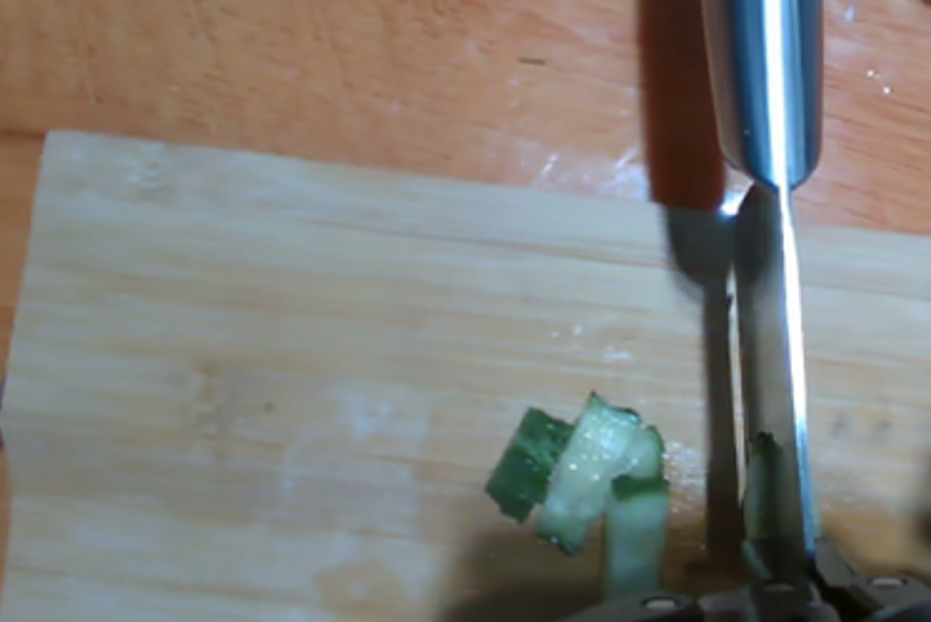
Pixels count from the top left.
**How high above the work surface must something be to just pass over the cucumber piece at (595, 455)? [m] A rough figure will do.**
0.02 m

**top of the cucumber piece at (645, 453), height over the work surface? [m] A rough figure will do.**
0.02 m

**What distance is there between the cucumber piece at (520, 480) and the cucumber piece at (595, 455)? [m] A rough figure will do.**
0.02 m

